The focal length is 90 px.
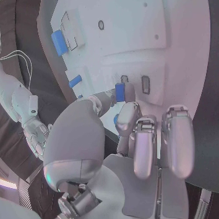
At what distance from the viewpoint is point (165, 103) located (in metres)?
0.112

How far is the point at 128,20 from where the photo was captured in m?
0.079

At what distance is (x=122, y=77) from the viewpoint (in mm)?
135

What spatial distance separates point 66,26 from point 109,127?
0.952 feet

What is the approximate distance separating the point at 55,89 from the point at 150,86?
3.725 feet

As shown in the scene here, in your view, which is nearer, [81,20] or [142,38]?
[142,38]

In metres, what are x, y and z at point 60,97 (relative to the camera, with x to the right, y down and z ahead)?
(-0.663, -0.130, 1.029)

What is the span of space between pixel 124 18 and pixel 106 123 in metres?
0.280

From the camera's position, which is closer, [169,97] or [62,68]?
[169,97]

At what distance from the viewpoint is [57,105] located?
1.025 m

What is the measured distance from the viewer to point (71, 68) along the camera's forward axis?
260 millimetres

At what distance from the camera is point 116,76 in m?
0.145

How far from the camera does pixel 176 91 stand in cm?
9.0

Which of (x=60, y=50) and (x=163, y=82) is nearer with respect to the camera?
(x=163, y=82)

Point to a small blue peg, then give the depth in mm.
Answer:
(120, 91), 121 mm

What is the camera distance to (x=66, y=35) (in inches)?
6.44

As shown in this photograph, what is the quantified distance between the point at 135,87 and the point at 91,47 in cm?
11.1

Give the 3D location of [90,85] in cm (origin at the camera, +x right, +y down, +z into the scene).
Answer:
(-5.3, -5.3, 22.6)
